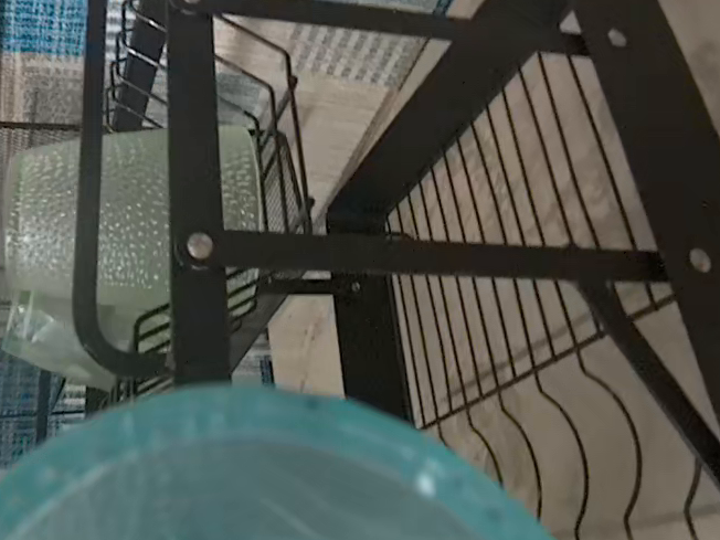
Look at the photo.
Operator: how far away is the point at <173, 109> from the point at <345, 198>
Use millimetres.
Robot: 325 mm
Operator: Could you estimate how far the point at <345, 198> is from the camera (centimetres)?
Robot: Close to 56.3 cm.
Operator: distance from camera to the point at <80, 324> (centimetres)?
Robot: Roughly 20.4 cm from the viewpoint.
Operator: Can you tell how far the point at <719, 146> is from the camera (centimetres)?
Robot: Around 33.4 cm.
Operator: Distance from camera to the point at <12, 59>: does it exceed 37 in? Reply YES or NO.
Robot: NO
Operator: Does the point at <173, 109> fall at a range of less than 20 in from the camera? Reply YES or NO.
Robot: YES
